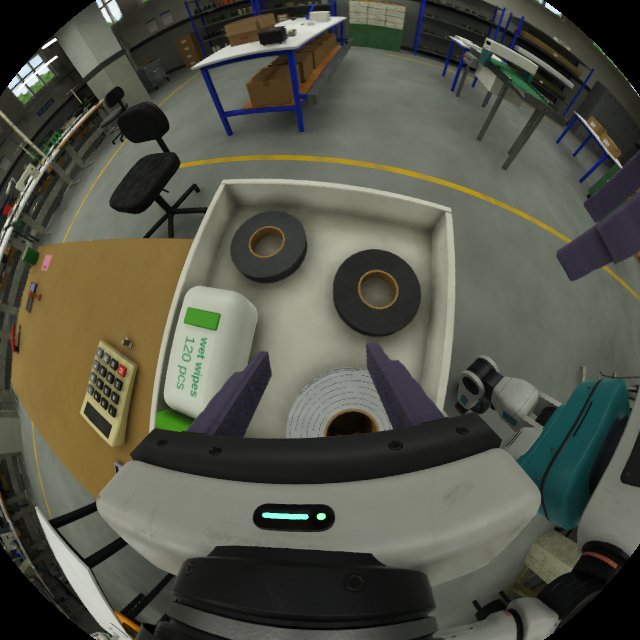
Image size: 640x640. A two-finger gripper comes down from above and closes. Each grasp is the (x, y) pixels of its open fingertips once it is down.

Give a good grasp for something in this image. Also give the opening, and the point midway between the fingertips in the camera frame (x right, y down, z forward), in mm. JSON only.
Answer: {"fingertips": [[379, 305], [383, 340]], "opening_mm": 59, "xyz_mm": [103, 4, 383]}

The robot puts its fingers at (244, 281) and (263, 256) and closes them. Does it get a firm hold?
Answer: Yes

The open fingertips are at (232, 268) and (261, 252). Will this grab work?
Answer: Yes

